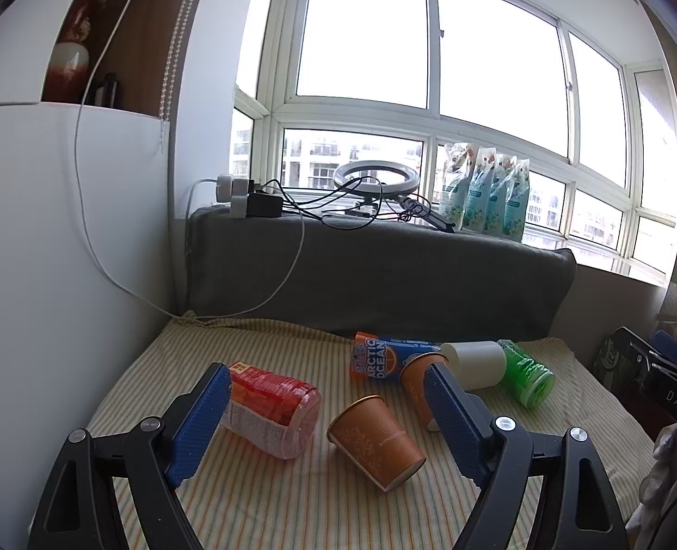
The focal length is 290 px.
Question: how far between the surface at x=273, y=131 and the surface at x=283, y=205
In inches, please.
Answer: 30.3 inches.

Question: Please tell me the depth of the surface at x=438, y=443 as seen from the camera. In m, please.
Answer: 0.279 metres.

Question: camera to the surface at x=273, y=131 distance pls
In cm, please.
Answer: 111.5 centimetres.

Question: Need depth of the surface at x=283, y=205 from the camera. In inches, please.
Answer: 21.6 inches.

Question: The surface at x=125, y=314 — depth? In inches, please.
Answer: 14.8 inches.

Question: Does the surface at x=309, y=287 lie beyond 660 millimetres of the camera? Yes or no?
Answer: No.

